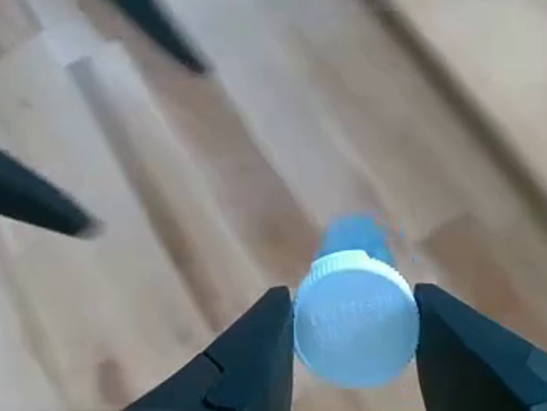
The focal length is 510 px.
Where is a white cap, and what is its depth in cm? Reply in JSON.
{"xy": [354, 322], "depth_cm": 9.9}
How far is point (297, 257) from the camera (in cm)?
31.4
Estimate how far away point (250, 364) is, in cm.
7.0
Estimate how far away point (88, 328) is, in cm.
30.9
